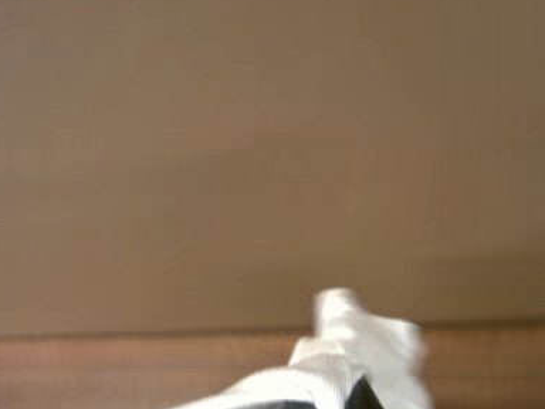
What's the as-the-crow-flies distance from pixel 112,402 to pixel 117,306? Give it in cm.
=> Around 8.9 cm.
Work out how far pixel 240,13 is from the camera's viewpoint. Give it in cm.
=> Pixel 240,13 sits about 17.5 cm away.
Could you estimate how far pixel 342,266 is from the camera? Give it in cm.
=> Roughly 29.7 cm.
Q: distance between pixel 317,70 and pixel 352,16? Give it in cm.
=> I get 2.7 cm.
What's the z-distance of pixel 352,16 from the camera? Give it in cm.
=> Estimated at 16.6 cm.
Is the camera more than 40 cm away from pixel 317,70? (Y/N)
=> N
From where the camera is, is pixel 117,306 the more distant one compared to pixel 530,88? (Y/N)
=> Y
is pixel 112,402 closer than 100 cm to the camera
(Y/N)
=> Y
